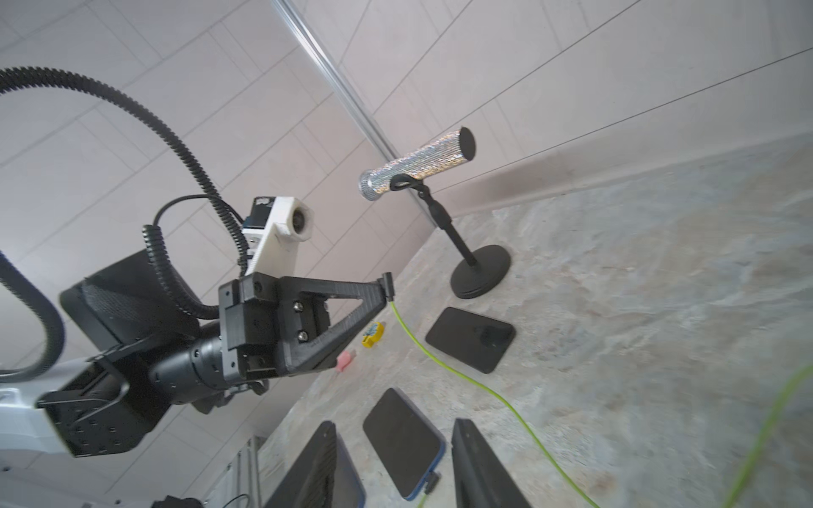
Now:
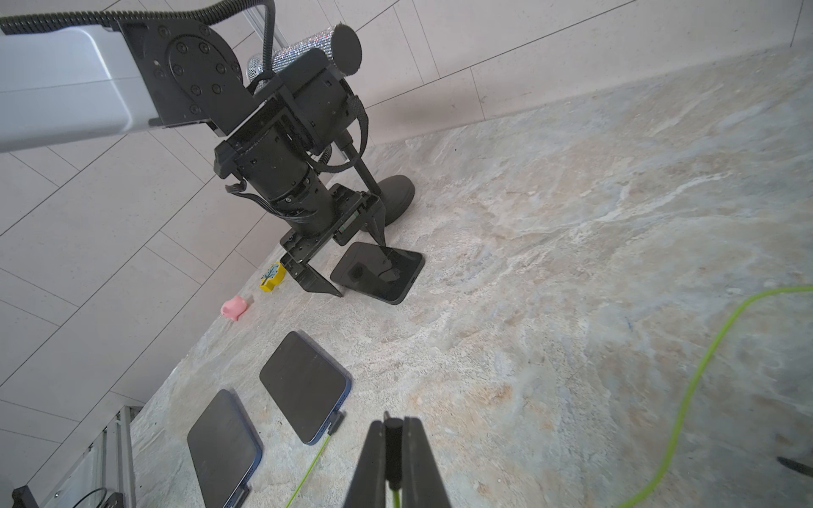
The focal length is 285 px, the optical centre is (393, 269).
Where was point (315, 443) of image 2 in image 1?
[413, 499]
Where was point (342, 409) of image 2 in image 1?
[437, 471]
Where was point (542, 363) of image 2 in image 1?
[650, 456]
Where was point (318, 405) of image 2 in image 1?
[415, 463]
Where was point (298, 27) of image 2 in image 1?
[400, 131]
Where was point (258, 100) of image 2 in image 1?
moved
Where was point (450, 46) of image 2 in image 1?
[534, 132]
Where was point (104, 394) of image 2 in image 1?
[242, 423]
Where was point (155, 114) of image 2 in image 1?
moved
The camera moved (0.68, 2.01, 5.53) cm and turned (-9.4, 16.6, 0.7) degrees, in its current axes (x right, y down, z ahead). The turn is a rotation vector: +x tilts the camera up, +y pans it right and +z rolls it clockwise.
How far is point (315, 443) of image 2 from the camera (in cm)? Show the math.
Match in image 1: (413, 499)
Lens distortion: small, but non-square pixels can throw off triangulation
Depth ≈ 28.5 cm
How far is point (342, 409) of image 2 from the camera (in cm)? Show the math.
Match in image 1: (437, 471)
Lens distortion: small, but non-square pixels can throw off triangulation
Depth ≈ 29.3 cm
